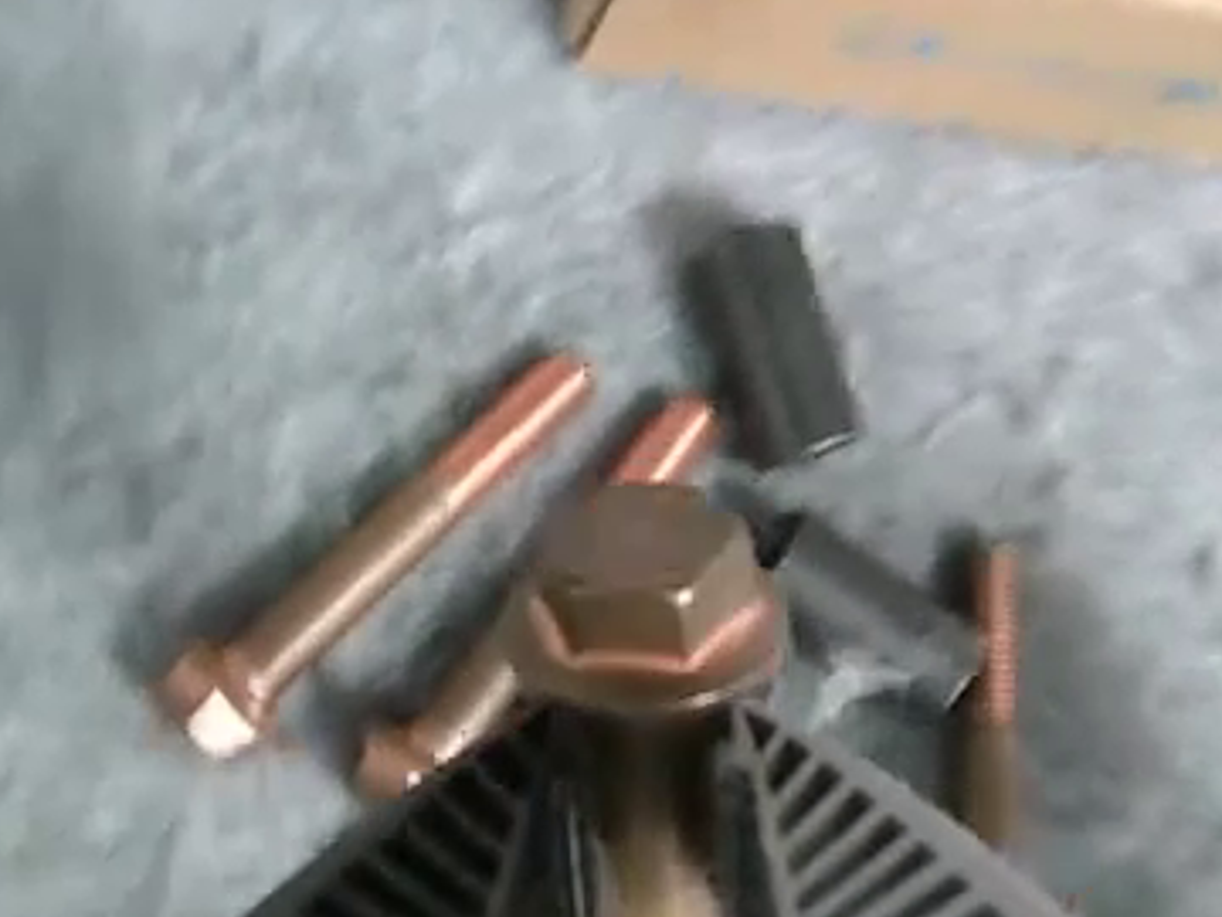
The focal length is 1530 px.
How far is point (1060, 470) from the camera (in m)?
0.25
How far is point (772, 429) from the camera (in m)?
0.23
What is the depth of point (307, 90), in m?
0.22
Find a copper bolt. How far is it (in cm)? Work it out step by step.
Location: (218, 691)
Edges: (188, 730), (565, 353)
Size in pixels = √((565 - 188)² + (730 - 353)²) = 533 px
Actual size ≈ 7.4 cm
Depth = focal length × actual size / size in pixels = 1530 × 7.4 / 533 = 21.2 cm
